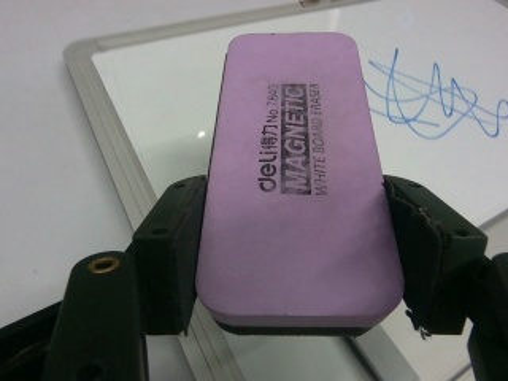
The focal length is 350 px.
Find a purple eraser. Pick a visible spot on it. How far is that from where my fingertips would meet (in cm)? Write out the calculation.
Where the fingertips would meet: at (289, 213), depth ≈ 11.4 cm
Purple eraser: at (299, 265), depth ≈ 8.0 cm
Forward = object depth - fingertip depth = 8.0 - 11.4 = -3.4 cm
Right of the fingertips ≈ -0.1 cm
Down from the fingertips ≈ 1.0 cm
Straight-line distance = √(forward² + right² + down²) = √((-3.4)² + (-0.1)² + 1.0²) = 3.5 cm
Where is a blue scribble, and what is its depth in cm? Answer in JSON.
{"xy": [410, 94], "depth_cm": 26.1}
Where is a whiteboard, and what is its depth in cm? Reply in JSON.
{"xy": [481, 84], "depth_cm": 28.0}
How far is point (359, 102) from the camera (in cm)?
10.5
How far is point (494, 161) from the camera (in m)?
0.229
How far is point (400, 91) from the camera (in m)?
0.261
